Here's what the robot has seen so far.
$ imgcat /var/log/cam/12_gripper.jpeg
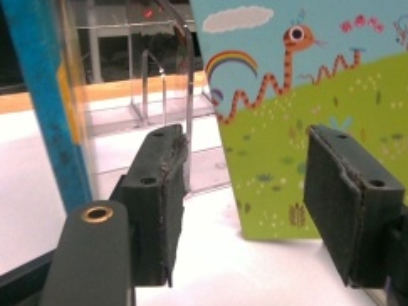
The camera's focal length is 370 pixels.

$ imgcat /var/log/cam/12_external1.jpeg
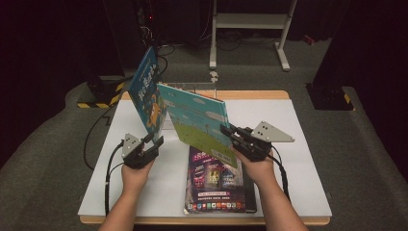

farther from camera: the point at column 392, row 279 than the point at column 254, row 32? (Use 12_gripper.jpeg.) No
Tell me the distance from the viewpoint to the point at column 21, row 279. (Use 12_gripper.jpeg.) About 6.7 cm
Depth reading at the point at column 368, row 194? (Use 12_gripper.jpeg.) About 7.2 cm
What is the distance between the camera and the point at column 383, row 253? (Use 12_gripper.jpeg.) About 7.6 cm
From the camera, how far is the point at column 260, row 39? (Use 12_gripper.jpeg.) About 19.2 cm
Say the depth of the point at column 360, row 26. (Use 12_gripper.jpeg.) About 18.3 cm
